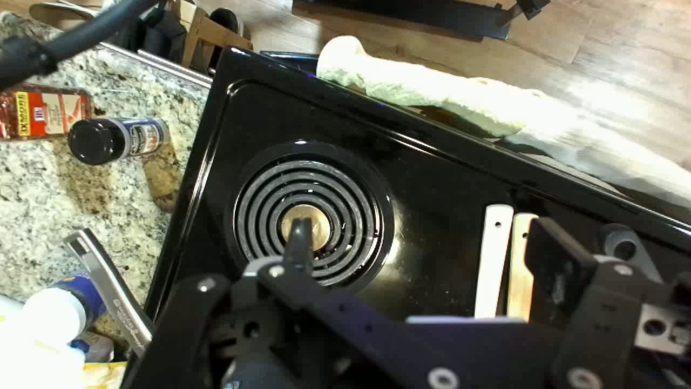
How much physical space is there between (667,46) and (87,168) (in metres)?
1.561

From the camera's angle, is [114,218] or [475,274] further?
[114,218]

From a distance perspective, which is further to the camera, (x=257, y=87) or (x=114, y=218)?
(x=114, y=218)

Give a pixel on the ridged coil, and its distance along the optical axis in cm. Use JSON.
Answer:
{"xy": [329, 195], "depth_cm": 41.7}

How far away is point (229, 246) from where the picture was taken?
0.444m

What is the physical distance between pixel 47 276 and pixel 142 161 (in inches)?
8.34

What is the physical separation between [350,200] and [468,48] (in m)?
1.024

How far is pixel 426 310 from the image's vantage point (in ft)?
1.490

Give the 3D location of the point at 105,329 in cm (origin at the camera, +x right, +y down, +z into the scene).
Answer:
(-31.7, 17.6, 51.8)

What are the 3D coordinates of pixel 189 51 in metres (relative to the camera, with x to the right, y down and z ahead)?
(-0.346, -0.315, 0.865)

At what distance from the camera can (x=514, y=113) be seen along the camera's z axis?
1.530 ft

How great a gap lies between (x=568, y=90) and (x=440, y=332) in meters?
1.400

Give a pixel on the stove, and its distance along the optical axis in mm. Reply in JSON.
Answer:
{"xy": [432, 205], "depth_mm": 428}

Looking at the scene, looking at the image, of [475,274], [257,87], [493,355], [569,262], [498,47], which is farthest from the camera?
[498,47]

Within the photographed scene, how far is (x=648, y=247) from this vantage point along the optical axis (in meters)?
0.419

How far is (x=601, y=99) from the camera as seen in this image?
1.262 meters

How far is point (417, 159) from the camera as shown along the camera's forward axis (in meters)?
0.417

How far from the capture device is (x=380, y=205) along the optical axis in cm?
42.4

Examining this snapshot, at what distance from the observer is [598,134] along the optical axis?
0.477m
